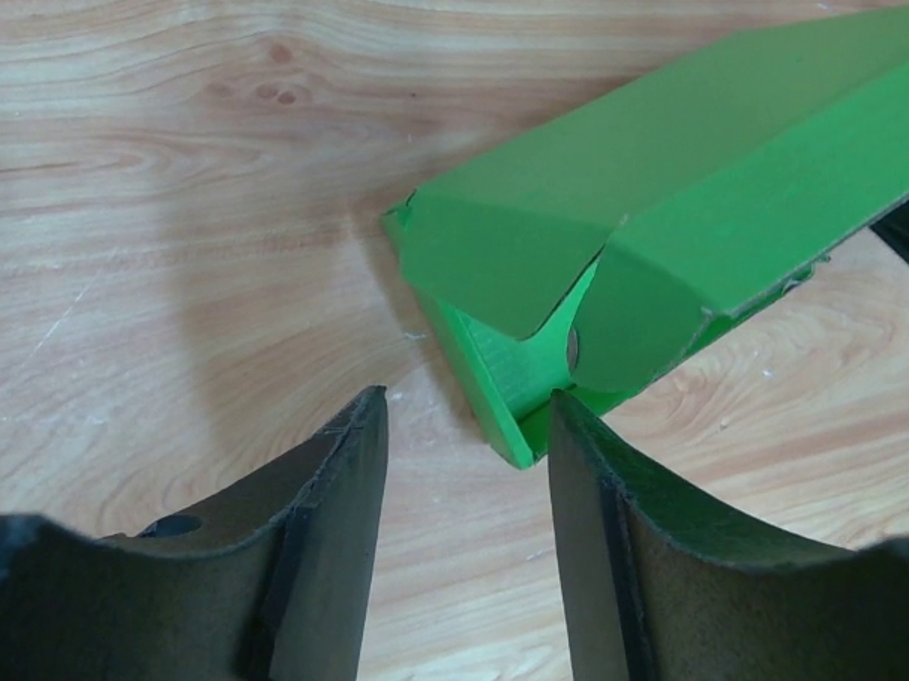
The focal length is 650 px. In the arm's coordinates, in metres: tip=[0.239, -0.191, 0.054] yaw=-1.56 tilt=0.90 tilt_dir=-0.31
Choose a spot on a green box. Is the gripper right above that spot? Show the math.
Green box: pixel (630, 227)
Spot straight below the gripper: (407, 377)
Gap right in the image ~ 0.006 m
Gap up in the image ~ 0.036 m
Image right, in the arm's axes = (cos(yaw), sin(yaw)) = (cos(-1.56), sin(-1.56)) = (0.011, -1.000)
Image up, in the arm's axes = (-sin(yaw), cos(yaw)) = (1.000, 0.011)
Move = gap right * image right + gap up * image up = 0.006 * (0.011, -1.000) + 0.036 * (1.000, 0.011) = (0.036, -0.006) m
New position = tip + move = (0.239, -0.191) + (0.036, -0.006) = (0.275, -0.197) m
Length of the move = sqrt(0.036**2 + (-0.006)**2) = 0.036 m
Lined up (within 0.02 m)? 0.036 >= 0.02, so no
